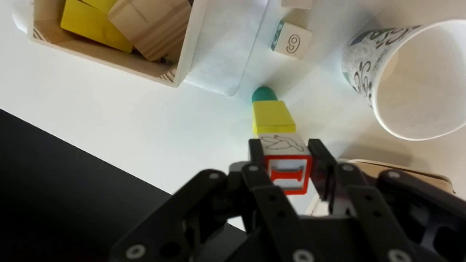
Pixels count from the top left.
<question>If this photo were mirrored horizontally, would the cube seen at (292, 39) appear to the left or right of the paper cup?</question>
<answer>Right.</answer>
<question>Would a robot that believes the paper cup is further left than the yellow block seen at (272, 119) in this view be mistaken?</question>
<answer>Yes.</answer>
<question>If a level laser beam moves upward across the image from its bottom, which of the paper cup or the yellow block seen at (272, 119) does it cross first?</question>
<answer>The yellow block.</answer>
